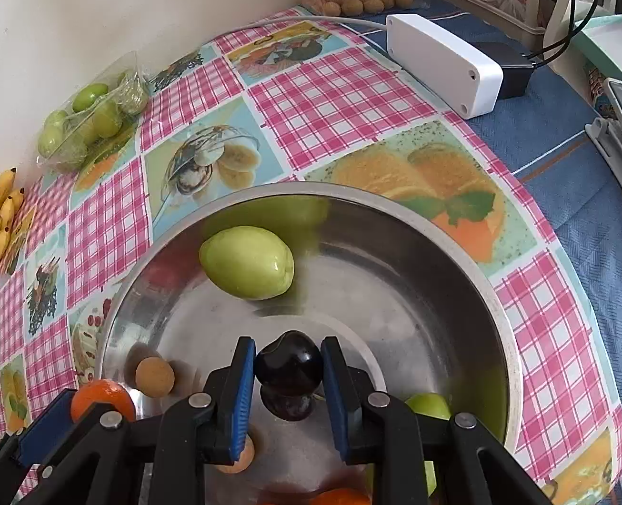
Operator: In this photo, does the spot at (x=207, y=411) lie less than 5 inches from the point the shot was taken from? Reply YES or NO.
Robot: YES
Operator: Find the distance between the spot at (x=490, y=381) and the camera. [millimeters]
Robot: 103
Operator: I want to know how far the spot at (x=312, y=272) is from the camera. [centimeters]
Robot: 16.3
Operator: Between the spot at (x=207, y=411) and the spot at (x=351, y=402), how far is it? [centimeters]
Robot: 4.1
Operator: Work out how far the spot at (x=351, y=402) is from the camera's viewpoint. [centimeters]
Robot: 7.7
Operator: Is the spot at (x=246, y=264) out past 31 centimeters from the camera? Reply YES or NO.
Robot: NO
